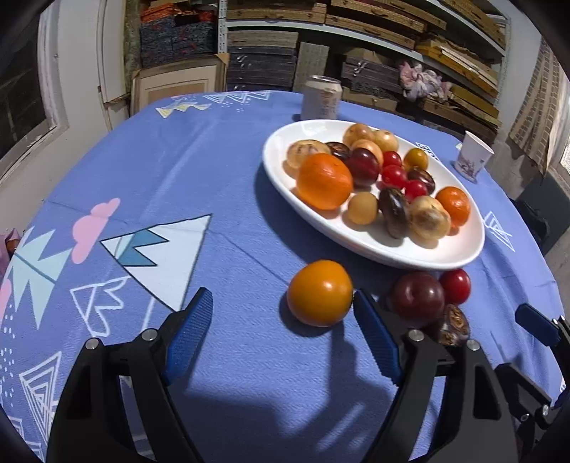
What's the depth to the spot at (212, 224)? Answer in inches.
7.0
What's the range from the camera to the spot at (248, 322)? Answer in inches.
5.0
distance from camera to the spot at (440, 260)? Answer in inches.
6.0
